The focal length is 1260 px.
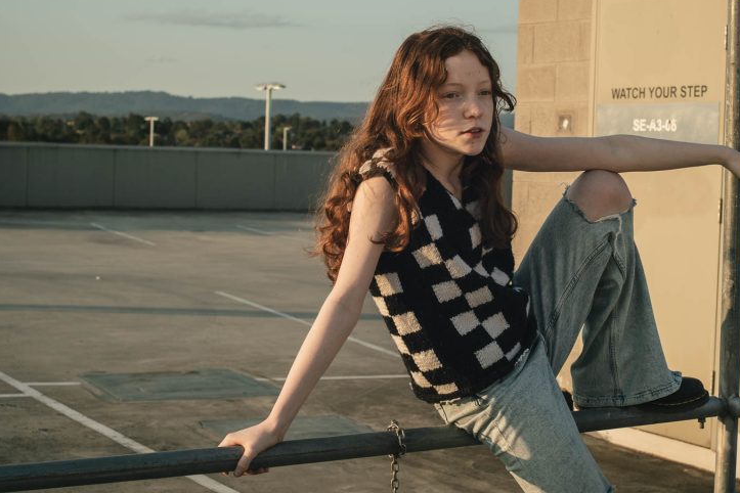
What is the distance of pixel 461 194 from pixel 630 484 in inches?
211

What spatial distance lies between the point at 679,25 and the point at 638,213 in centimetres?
129

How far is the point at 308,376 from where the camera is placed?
257 centimetres

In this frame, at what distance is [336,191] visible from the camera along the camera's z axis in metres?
2.77

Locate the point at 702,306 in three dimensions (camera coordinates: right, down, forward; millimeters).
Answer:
(2171, 392, 8161)

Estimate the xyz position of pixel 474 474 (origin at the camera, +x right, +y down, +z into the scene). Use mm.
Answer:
(655, 1427, 7914)

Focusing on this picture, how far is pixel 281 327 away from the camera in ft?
46.8

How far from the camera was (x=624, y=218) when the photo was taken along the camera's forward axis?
292 centimetres

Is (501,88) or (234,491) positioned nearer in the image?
(501,88)

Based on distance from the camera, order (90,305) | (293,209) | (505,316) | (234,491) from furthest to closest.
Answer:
(293,209)
(90,305)
(234,491)
(505,316)

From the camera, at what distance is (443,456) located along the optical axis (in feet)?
27.5

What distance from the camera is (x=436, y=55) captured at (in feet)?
9.16

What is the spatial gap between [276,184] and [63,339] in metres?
23.2

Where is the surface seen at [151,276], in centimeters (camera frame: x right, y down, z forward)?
(-323, 45, 1888)

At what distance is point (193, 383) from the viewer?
10.7 meters

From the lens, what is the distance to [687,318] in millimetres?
8291

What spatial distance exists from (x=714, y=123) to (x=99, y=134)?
6861 centimetres

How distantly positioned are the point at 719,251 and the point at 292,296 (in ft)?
32.5

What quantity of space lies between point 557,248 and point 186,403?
7.28 metres

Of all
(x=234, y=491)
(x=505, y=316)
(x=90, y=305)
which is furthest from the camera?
(x=90, y=305)

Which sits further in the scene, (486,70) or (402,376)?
(402,376)

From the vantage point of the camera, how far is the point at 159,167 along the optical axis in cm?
3407
